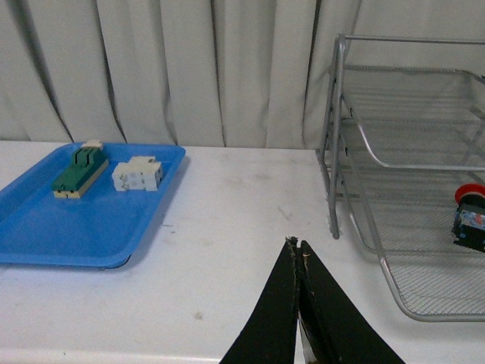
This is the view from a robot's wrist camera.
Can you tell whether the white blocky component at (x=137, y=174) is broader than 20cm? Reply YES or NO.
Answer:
NO
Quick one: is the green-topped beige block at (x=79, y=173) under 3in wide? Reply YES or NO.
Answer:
YES
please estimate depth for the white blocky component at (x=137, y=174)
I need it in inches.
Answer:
23.0in
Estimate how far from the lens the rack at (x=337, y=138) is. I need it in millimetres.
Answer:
504mm
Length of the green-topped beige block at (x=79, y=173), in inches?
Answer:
5.0in
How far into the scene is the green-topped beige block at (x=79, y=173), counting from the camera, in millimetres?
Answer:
597mm
